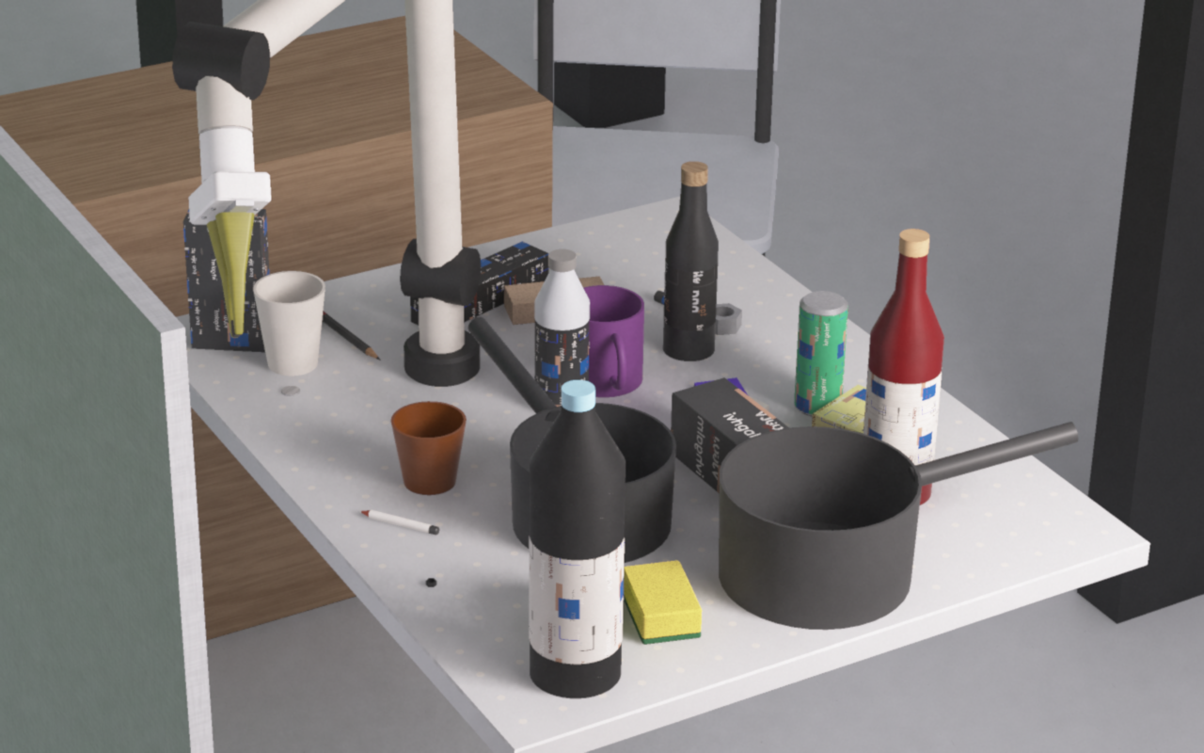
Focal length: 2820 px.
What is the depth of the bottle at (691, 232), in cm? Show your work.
Physical size ≈ 23.7 cm
Opposite edges: (688, 361), (694, 161)
Size in the image = √((694 − 688)² + (361 − 161)²) = 200 px
Distance = focal length × physical size ÷ size in the image = 2820 × 23.7 ÷ 200 = 334.2 cm
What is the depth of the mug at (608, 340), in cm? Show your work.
Physical size ≈ 6.2 cm
Opposite edges: (589, 342), (643, 339)
Size in the image = √((643 − 589)² + (342 − 339)²) = 54 px
Distance = focal length × physical size ÷ size in the image = 2820 × 6.2 ÷ 54 = 323.8 cm
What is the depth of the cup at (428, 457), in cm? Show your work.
Physical size ≈ 10.1 cm
Opposite edges: (428, 401), (428, 494)
Size in the image = 494 − 401 = 93 px
Distance = focal length × physical size ÷ size in the image = 2820 × 10.1 ÷ 93 = 306.3 cm
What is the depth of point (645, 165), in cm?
482.1
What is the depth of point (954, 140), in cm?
603.0
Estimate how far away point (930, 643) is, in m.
4.39
